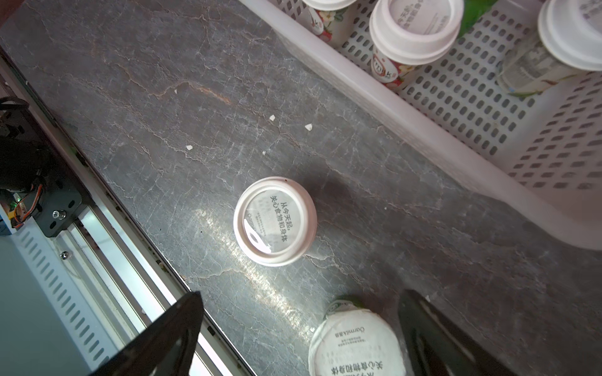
> So how far away from us is the surface at (137, 364) in this picture?
64 mm
> Kindly provide the distance between the surface at (194, 290) and the surface at (401, 52).
315 mm
> What distance is the surface at (212, 135) from the camera at?
276 mm
